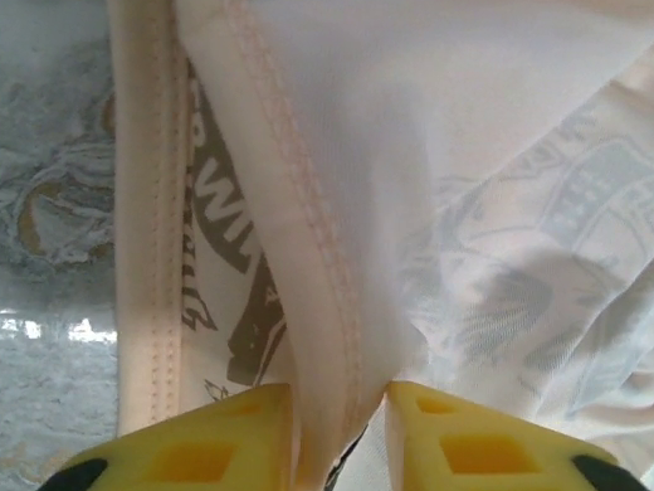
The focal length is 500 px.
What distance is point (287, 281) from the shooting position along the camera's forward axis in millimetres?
83

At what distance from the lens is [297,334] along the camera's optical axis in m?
0.084

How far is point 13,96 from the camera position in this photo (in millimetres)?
83

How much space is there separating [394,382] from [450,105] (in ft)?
0.192

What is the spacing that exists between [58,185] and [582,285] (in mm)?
130

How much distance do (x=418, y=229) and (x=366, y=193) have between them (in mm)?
20

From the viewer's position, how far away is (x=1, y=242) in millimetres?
92

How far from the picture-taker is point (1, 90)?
82mm

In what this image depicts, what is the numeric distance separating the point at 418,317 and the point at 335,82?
61mm

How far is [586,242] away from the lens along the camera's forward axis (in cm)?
13.1

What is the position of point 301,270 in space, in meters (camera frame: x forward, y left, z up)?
(0.083, 0.004, -0.004)

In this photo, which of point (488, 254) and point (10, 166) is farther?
point (488, 254)

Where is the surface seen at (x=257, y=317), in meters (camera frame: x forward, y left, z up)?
(0.097, 0.014, -0.014)

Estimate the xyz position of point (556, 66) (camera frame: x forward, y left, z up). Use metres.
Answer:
(0.106, -0.051, 0.040)

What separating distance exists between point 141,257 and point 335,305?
4.1 cm

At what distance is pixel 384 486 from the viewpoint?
15.2cm

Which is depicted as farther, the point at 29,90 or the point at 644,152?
the point at 644,152

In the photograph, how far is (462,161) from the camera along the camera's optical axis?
4.36 inches

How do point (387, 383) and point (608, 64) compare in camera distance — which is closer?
point (387, 383)

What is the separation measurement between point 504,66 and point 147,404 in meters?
0.106

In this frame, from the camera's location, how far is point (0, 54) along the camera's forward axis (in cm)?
8.0
